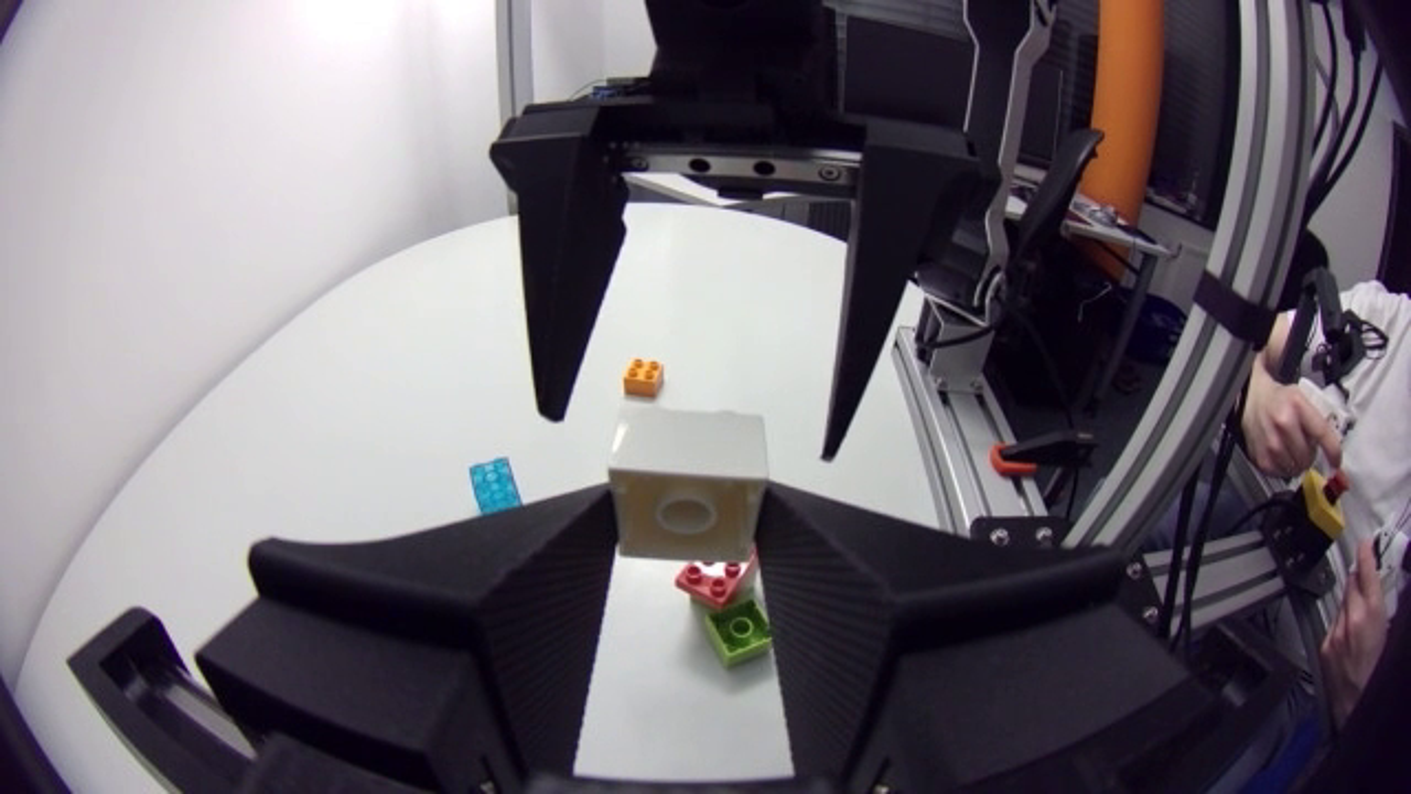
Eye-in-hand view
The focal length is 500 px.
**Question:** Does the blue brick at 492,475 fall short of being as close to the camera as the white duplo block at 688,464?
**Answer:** yes

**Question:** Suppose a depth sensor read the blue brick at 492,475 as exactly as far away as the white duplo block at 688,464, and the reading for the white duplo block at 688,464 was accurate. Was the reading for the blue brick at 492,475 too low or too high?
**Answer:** too low

